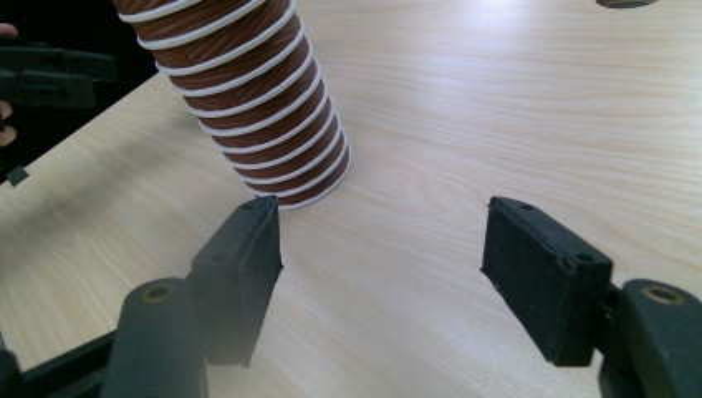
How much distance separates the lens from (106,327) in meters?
0.242

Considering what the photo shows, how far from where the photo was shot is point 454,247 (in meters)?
0.205

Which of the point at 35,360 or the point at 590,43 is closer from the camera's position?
the point at 35,360

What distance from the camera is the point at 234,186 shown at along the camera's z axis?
0.303 meters

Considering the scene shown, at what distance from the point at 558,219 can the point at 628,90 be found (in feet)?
0.406

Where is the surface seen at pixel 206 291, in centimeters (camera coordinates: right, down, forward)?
(-2.8, 1.8, 7.1)

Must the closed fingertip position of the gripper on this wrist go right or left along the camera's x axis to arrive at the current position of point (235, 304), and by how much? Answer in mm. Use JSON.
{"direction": "left", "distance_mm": 32}

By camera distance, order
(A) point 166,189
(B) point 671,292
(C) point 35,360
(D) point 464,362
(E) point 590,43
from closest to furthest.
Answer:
(B) point 671,292
(D) point 464,362
(C) point 35,360
(E) point 590,43
(A) point 166,189

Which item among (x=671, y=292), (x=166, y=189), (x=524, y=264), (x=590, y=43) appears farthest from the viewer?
(x=166, y=189)

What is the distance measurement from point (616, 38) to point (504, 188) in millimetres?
178

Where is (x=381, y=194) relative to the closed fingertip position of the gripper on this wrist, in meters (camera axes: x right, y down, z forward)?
(0.013, -0.009, 0.136)

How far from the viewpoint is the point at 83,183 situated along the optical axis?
1.273 feet

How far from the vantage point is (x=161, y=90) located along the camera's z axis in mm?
495

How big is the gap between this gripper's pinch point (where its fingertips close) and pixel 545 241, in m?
0.048

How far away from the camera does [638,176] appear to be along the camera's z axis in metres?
0.201

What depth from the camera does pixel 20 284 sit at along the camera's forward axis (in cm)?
30.3

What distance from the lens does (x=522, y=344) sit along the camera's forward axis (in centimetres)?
16.3

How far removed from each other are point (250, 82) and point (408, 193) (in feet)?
0.394

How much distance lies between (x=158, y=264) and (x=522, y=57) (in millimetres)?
337

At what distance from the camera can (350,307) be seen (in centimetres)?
20.0

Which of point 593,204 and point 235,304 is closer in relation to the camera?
point 235,304

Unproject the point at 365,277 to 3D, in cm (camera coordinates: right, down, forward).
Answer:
(0.9, 4.6, 21.0)

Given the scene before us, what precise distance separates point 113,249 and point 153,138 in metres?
0.158

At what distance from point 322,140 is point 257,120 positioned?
4.8 centimetres

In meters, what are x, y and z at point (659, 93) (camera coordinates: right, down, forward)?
(0.203, -0.069, 0.235)

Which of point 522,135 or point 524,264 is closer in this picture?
point 524,264

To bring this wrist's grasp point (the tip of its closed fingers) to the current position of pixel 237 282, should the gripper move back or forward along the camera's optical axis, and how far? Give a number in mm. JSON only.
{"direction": "back", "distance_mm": 41}
